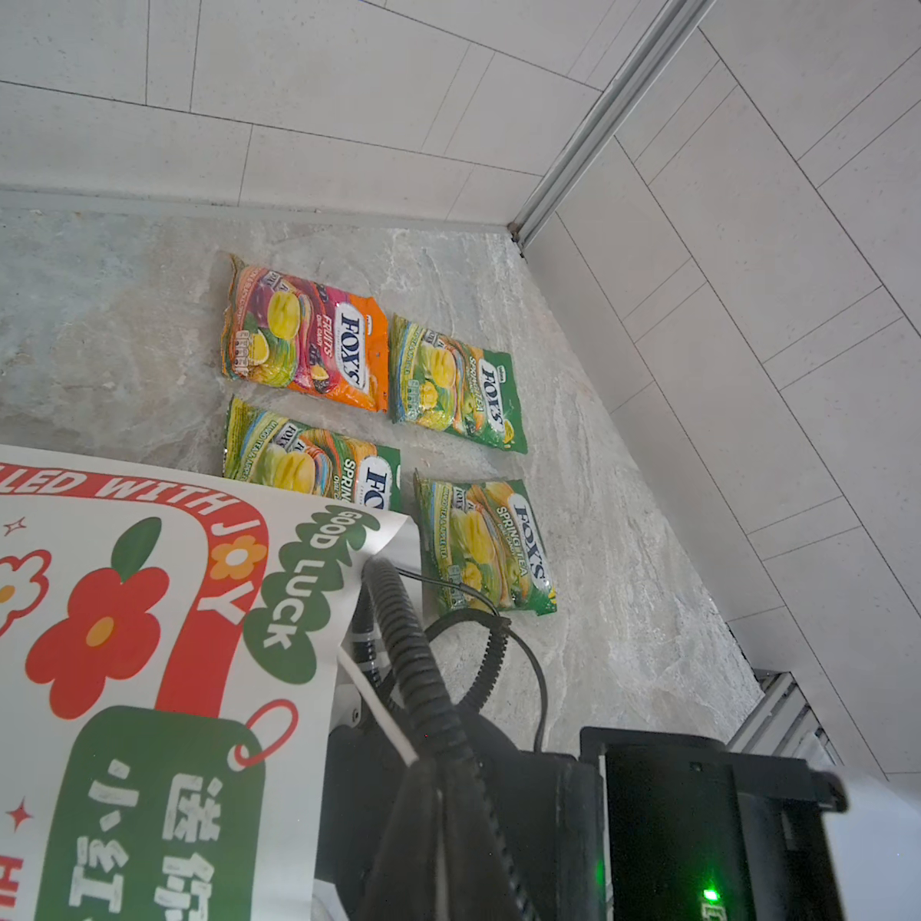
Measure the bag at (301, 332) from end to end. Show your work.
Actual span ≈ 16.4 cm
Endpoints: (226, 314), (388, 353)
Span in the image = √((388 - 226)² + (353 - 314)²) = 167 px
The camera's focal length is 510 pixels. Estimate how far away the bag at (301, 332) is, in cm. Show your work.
Depth = focal length × actual span / span in the image = 510 × 16.4 / 167 = 50.1 cm
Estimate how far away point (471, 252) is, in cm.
73.2
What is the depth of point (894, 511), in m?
0.579
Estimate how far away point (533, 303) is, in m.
0.757
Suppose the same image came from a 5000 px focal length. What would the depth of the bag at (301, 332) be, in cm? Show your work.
Depth = focal length × actual span / span in the image = 5000 × 16.4 / 167 = 491.0 cm
